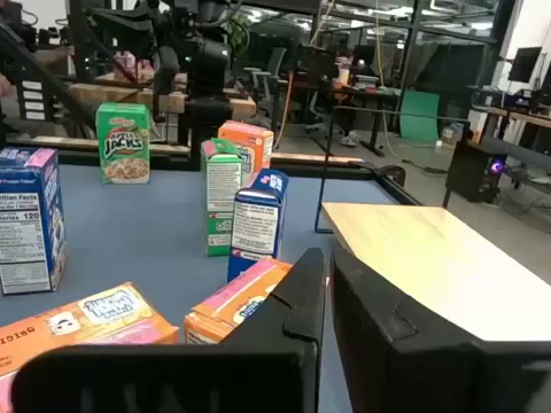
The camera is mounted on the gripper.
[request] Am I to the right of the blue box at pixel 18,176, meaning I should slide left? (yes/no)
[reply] Yes
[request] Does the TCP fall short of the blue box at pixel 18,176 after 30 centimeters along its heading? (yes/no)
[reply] No
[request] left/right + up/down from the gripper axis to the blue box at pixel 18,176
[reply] Left by 24.1 centimeters, down by 2.9 centimeters
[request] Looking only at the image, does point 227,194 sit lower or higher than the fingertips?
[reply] Higher
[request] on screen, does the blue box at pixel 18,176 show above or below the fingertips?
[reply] Above
